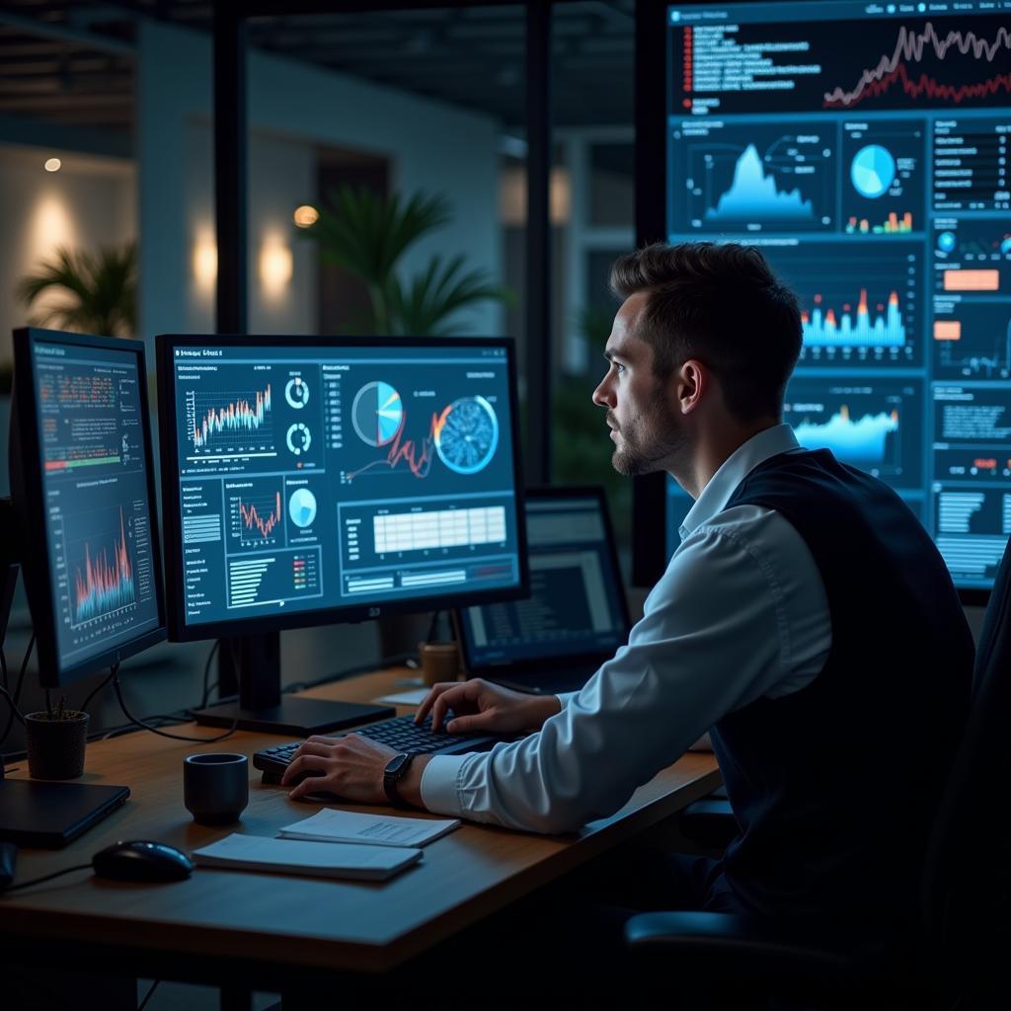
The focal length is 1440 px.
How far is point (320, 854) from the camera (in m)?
1.545
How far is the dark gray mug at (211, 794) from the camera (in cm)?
170.0
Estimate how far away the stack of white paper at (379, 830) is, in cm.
167.4
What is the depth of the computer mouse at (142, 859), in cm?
149.4
